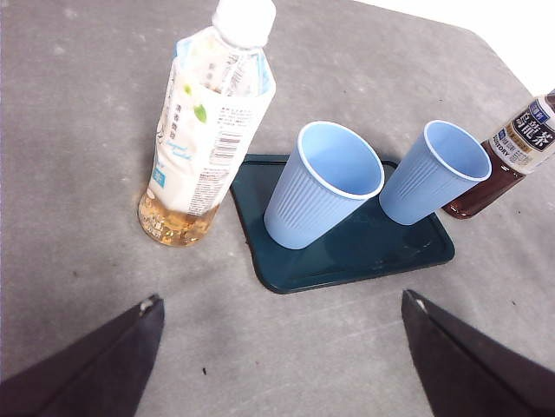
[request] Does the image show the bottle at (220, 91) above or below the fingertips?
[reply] Above
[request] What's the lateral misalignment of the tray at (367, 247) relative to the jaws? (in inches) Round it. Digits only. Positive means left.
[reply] -4
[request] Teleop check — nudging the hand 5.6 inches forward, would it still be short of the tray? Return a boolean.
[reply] True
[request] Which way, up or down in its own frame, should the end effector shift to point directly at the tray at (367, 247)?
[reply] down
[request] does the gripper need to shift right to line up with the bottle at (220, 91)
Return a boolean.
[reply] False
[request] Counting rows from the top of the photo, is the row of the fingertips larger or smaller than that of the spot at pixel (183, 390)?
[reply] Smaller
